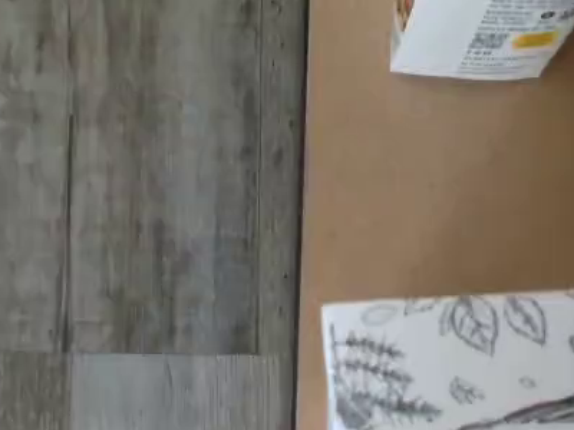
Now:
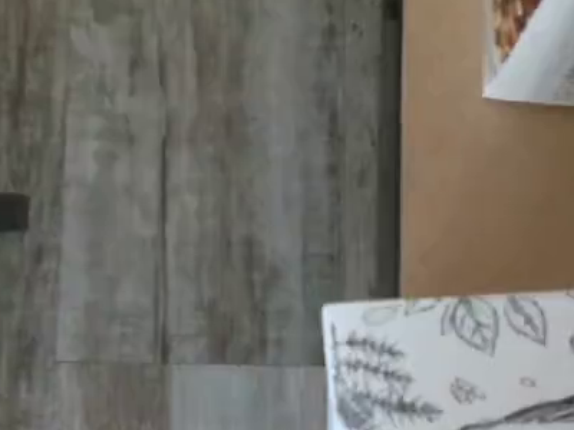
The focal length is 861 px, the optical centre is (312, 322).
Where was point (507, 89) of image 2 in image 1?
[412, 61]
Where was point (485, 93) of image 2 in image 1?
[393, 67]
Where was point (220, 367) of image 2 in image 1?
[125, 356]
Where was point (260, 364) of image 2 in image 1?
[167, 353]
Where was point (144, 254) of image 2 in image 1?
[47, 237]
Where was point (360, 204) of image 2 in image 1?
[277, 187]
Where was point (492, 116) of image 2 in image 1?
[399, 91]
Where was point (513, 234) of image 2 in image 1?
[418, 214]
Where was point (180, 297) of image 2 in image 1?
[84, 283]
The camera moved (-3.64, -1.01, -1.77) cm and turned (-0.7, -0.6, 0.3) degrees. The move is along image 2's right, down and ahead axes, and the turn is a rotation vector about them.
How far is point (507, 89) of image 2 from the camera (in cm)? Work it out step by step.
Same point in image 1: (412, 61)
Lens distortion: small
Without the rotation = (412, 61) rotated by (0.7, 0.6, -0.3) degrees = (420, 49)
Shift in x = 420 - 507 = -87 px
Pixels from centre = 420 - 312 = 108 px
Depth = (focal length * move right - pixels from centre * move ahead) / shift = (861 * (-3.64) - 108 * (-1.77)) / (-87) = (-3134.04 - (-191.16)) / (-87) = -2942.88 / (-87) = 33.8 cm
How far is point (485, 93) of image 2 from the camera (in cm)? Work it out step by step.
Same point in image 1: (393, 67)
Lens distortion: small
Without the rotation = (393, 67) rotated by (0.7, 0.6, -0.3) degrees = (401, 55)
Shift in x = 401 - 485 = -84 px
Pixels from centre = 401 - 312 = 89 px
Depth = (focal length * move right - pixels from centre * move ahead) / shift = (861 * (-3.64) - 89 * (-1.77)) / (-84) = (-3134.04 - (-157.53)) / (-84) = -2976.51 / (-84) = 35.4 cm
